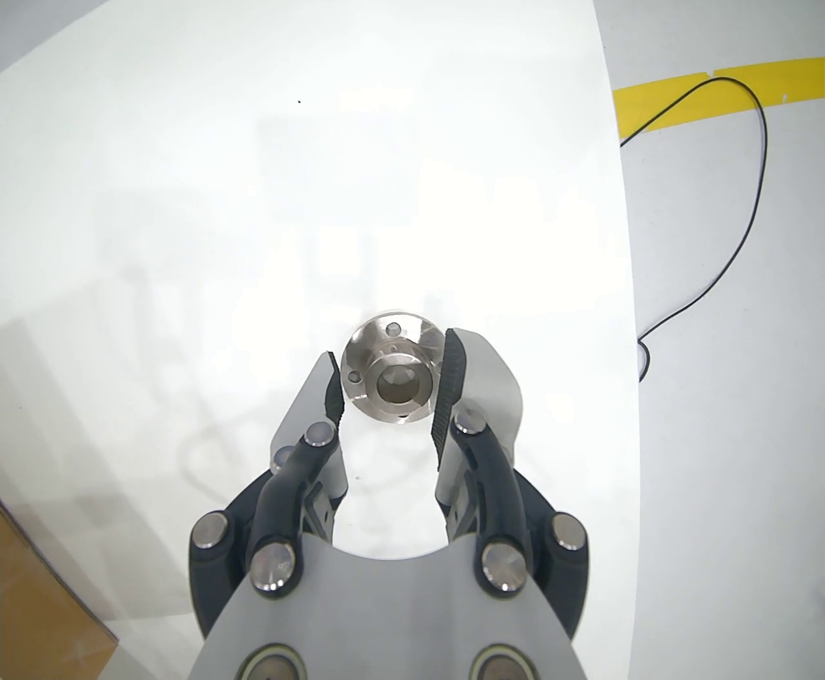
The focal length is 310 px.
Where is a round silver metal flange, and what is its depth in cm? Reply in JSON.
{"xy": [390, 362], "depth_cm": 11.5}
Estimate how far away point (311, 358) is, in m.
0.154
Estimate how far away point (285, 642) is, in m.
0.053
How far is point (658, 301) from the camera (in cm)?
69.5
